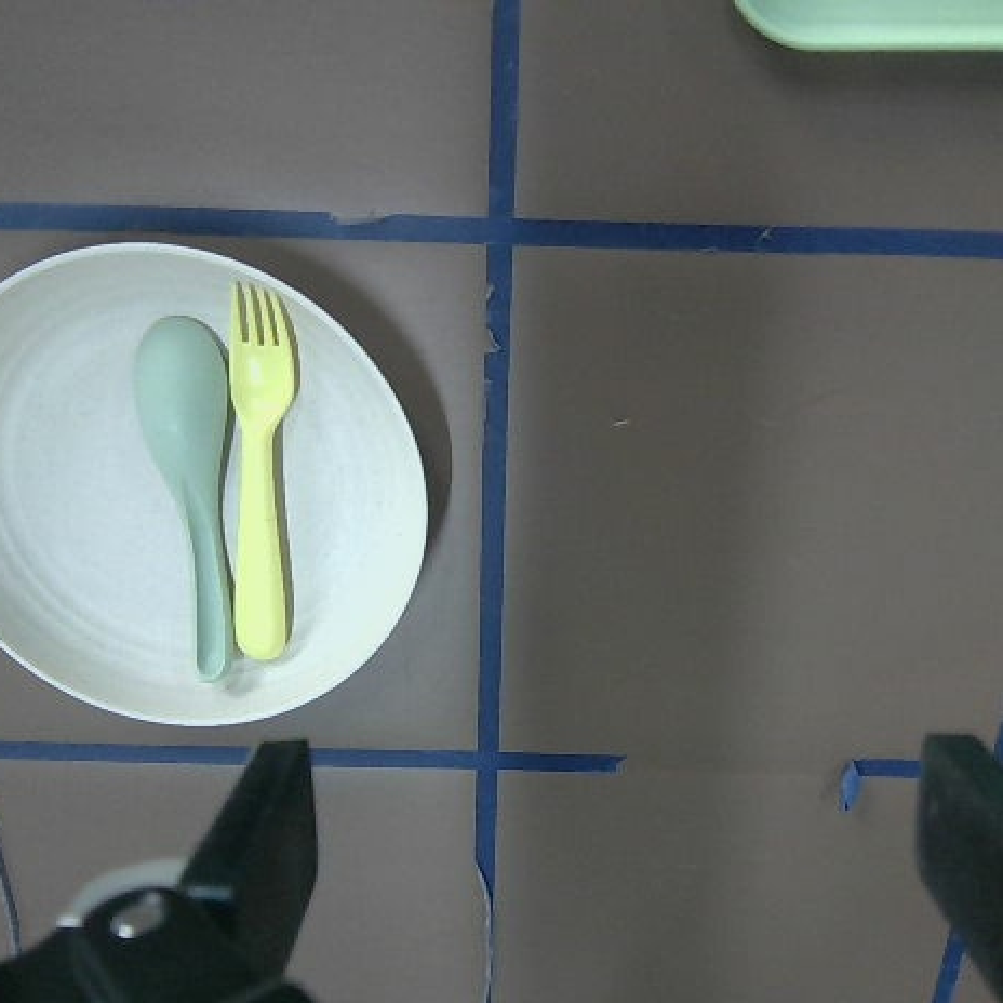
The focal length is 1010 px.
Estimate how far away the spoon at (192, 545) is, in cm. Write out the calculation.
Real span ≈ 15.1 cm
Endpoints: (175, 316), (203, 680)
Apparent span = √((203 - 175)² + (680 - 316)²) = 365 px
Depth = focal length · real span / apparent span = 1010 · 15.1 / 365 = 41.8 cm
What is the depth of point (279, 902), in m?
0.127
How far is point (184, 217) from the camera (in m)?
0.381
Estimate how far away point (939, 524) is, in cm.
42.6
